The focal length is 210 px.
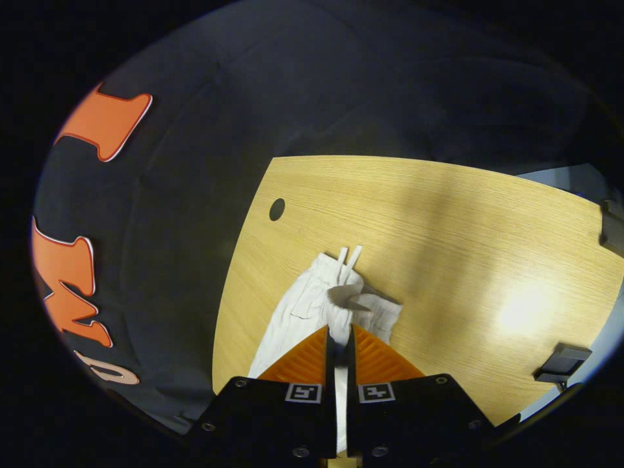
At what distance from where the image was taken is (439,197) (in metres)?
0.213

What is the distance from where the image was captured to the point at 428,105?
0.409 m

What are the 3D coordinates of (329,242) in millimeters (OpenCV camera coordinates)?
(26, 14, 315)

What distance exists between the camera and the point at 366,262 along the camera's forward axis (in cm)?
26.1

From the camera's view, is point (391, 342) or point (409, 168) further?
point (409, 168)

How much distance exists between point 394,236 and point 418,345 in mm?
154

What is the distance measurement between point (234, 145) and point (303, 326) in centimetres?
46.0

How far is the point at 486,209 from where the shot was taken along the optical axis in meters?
0.168

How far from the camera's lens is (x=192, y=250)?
1.503 ft

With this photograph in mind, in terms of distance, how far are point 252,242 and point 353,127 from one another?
0.442 m

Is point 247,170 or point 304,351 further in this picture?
point 247,170

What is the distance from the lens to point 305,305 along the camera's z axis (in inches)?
11.55

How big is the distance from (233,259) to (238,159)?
0.958 feet

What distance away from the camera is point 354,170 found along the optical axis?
1.058ft

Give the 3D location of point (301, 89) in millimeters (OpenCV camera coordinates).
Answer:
(-39, -409, 402)

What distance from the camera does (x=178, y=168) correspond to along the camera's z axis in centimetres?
35.9

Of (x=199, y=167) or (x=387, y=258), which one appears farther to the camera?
(x=199, y=167)
